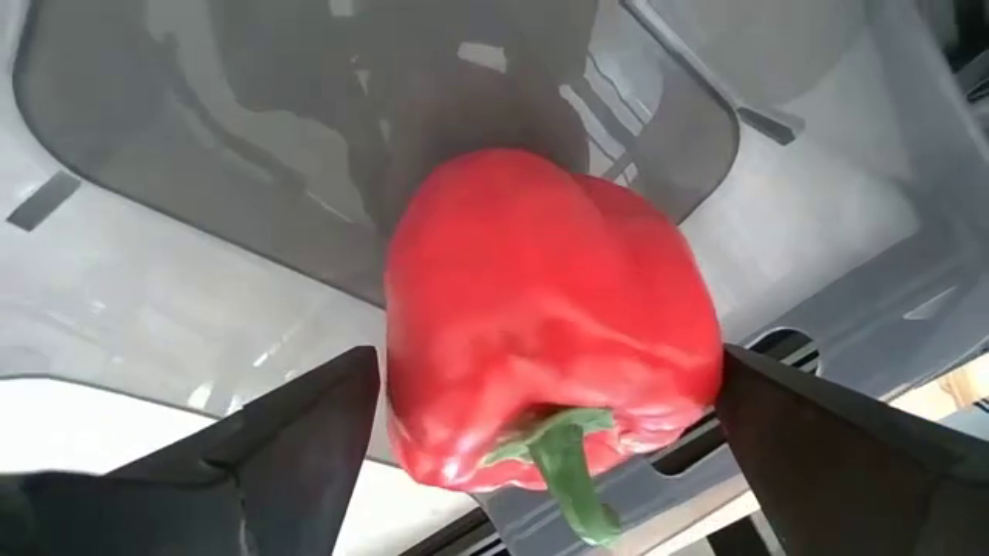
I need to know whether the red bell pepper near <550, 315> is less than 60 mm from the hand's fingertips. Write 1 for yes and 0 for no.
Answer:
1
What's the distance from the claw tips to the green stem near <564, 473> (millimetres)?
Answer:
Around 23 mm
